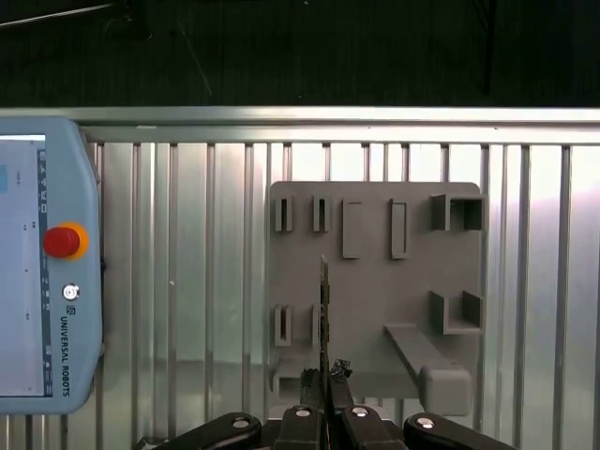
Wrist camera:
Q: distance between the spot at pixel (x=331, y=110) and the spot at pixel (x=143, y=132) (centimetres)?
19.6 cm
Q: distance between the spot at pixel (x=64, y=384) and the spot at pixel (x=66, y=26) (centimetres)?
128.7 cm
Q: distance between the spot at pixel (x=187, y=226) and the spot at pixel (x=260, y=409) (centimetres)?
20.5 cm
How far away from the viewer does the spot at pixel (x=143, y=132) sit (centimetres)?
38.6 cm
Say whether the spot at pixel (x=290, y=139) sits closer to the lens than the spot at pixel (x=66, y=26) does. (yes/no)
yes
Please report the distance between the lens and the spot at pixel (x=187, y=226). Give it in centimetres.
38.5 cm
